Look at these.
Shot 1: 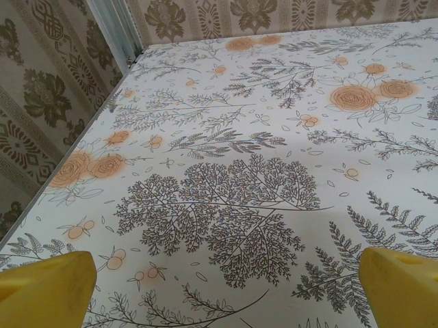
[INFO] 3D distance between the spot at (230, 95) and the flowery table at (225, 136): 6.6 centimeters
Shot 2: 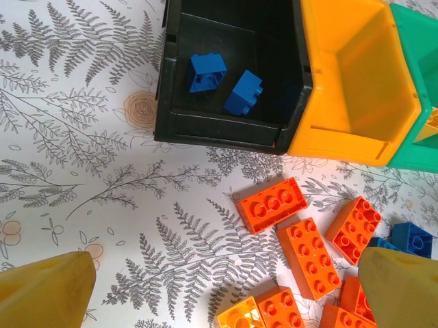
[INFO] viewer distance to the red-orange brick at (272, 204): 24.9 centimeters
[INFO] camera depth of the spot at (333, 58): 35.2 centimeters
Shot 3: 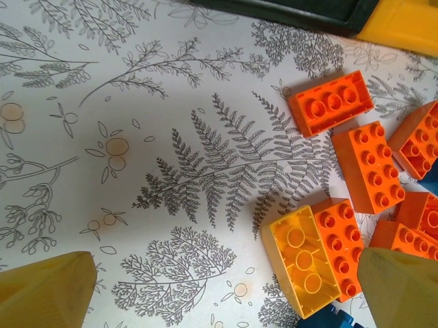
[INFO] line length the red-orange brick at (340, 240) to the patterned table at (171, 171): 11.9 centimeters
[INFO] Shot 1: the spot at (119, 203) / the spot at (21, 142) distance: 17.0 centimeters
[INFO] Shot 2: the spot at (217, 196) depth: 24.4 centimeters
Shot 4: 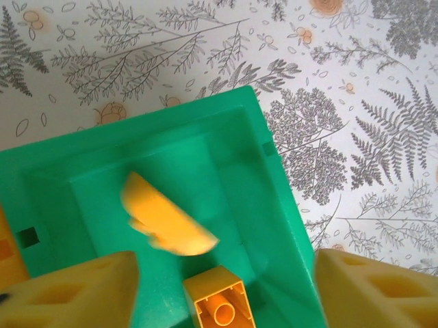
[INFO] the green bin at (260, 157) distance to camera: 13.8 centimeters
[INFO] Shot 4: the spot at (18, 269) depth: 10.0 centimeters
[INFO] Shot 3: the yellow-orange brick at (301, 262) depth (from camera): 17.0 centimeters
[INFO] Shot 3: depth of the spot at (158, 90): 17.1 centimeters
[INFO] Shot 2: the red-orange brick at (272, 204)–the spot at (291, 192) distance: 2.6 centimeters
